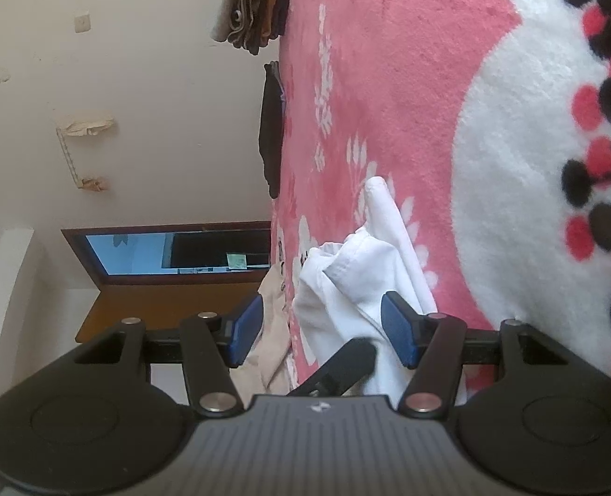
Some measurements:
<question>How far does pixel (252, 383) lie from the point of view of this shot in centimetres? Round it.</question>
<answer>79 centimetres</answer>
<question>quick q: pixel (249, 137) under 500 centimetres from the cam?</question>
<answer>Yes</answer>
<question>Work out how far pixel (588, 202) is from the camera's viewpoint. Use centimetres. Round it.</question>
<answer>6 centimetres</answer>
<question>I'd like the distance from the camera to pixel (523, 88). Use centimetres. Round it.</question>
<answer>8 centimetres</answer>
